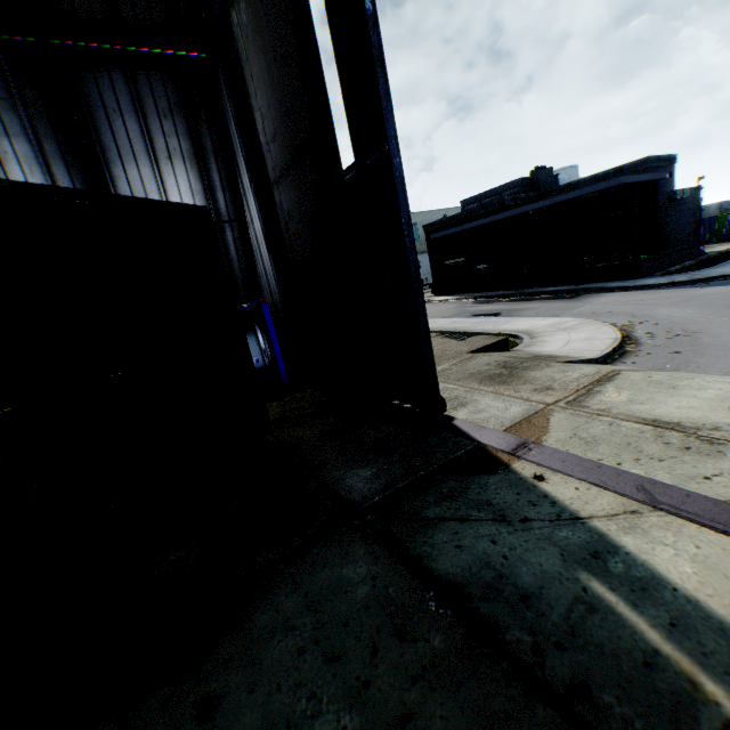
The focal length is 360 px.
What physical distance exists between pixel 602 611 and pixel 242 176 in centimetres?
1419

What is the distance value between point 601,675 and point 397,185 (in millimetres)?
6503

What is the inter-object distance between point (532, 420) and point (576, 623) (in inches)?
155

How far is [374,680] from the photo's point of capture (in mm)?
2908

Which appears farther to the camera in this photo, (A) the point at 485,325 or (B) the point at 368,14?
(A) the point at 485,325

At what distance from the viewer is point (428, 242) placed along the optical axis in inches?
1441

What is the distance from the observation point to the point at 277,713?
9.26ft

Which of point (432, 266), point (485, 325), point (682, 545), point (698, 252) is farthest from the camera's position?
point (432, 266)

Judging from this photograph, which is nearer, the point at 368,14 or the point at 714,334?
the point at 368,14

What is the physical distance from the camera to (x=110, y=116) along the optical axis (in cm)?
1114

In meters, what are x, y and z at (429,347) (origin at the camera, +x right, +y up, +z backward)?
(1.23, 0.34, -6.94)

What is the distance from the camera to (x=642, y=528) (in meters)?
3.79

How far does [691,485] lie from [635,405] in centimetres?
235

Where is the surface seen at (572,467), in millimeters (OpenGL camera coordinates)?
(2800, -1381, -4938)

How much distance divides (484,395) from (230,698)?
22.0ft

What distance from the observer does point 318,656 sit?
126 inches

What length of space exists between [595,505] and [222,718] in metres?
4.19

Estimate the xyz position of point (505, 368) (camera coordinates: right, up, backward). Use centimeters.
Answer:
(369, -10, -956)

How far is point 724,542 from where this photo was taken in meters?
3.45

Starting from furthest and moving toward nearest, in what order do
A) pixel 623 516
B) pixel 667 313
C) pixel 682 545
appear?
pixel 667 313
pixel 623 516
pixel 682 545

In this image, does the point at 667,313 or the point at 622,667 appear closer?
the point at 622,667

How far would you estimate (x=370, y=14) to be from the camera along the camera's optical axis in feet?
18.6

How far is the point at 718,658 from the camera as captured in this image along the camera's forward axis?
2582 millimetres
